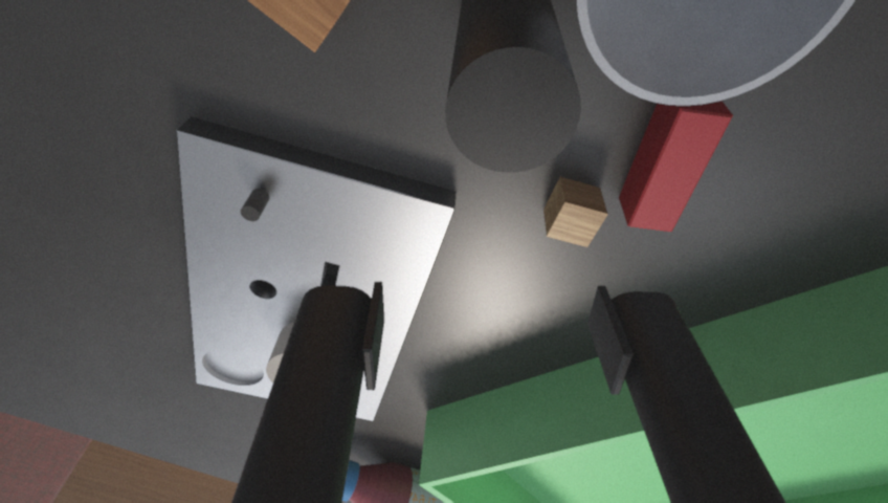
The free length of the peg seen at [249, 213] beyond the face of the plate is 14 mm.
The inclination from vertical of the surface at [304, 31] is 90 degrees.
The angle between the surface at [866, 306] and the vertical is 0 degrees.
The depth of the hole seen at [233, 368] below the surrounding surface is 4 mm.
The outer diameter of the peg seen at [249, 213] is 9 mm.
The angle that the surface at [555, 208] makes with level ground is 89 degrees.
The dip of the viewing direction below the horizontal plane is 48 degrees.
